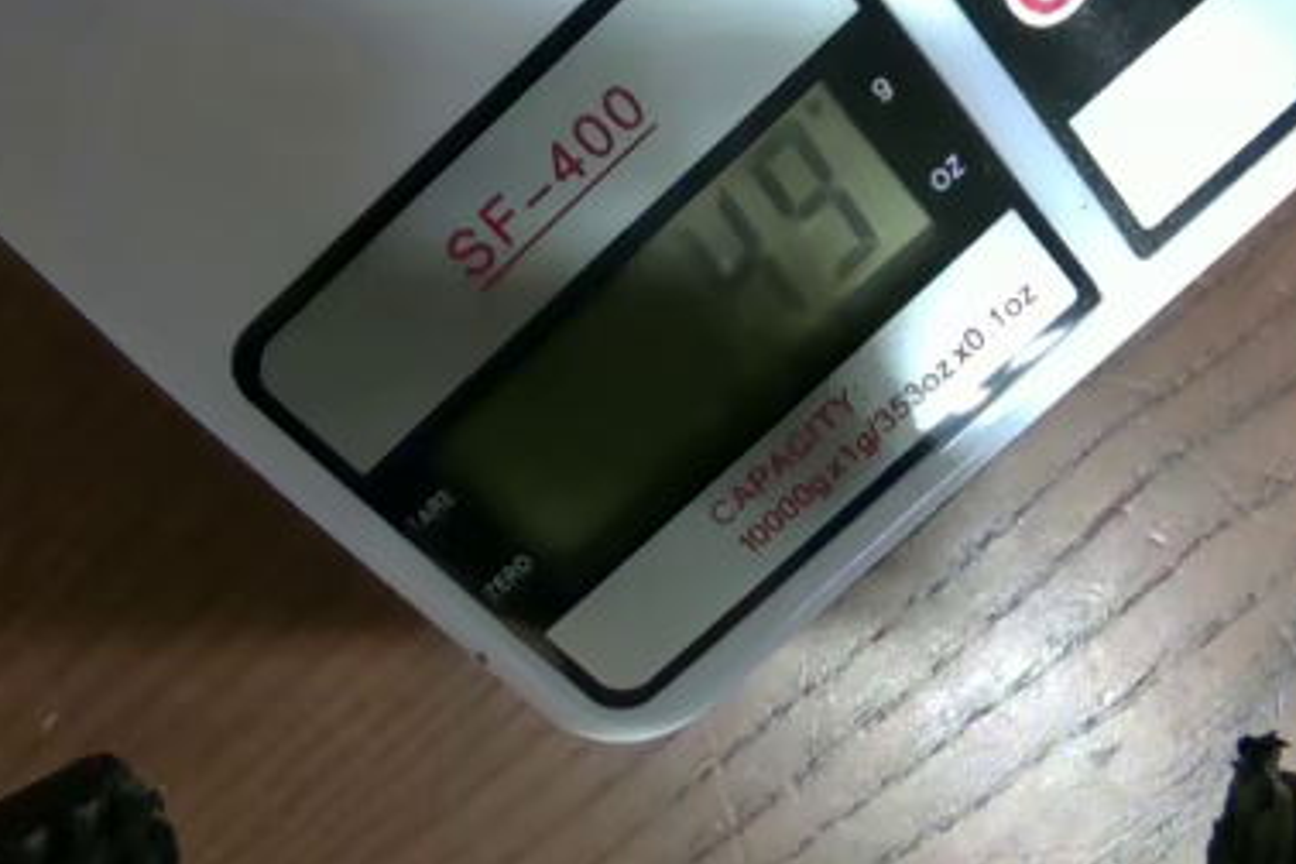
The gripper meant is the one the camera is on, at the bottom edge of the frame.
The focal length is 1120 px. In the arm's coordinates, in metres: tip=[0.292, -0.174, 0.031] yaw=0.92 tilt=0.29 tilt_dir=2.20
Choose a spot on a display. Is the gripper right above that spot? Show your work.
Display: pixel (732, 310)
Going straight down, the gripper lands at: (668, 714)
Error right in the picture ≈ 0.005 m
Error up in the picture ≈ 0.044 m
Picture right, in the arm's axes = (cos(yaw), sin(yaw)) = (cos(0.92), sin(0.92)) = (0.606, 0.796)
Picture up, in the arm's axes = (-sin(yaw), cos(yaw)) = (-0.796, 0.606)
Move = error right × picture right + error up × picture up = 0.005 × (0.606, 0.796) + 0.044 × (-0.796, 0.606) = (-0.032, 0.031) m
New position = tip + move = (0.292, -0.174) + (-0.032, 0.031) = (0.260, -0.143) m
Length of the move = √((-0.032)² + 0.031²) = 0.045 m
Lined up (within 0.02 m)? 0.045 ≥ 0.02, so no
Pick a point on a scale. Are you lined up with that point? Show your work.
Scale: pixel (615, 169)
Going straight down, the gripper lands at: (668, 714)
Error right in the picture ≈ -0.006 m
Error up in the picture ≈ 0.057 m
Picture right, in the arm's axes = (cos(yaw), sin(yaw)) = (cos(0.92), sin(0.92)) = (0.606, 0.796)
Picture up, in the arm's axes = (-sin(yaw), cos(yaw)) = (-0.796, 0.606)
Move = error right × picture right + error up × picture up = -0.006 × (0.606, 0.796) + 0.057 × (-0.796, 0.606) = (-0.049, 0.030) m
New position = tip + move = (0.292, -0.174) + (-0.049, 0.030) = (0.243, -0.144) m
Length of the move = √((-0.049)² + 0.030²) = 0.057 m
Lined up (within 0.02 m)? 0.057 ≥ 0.02, so no
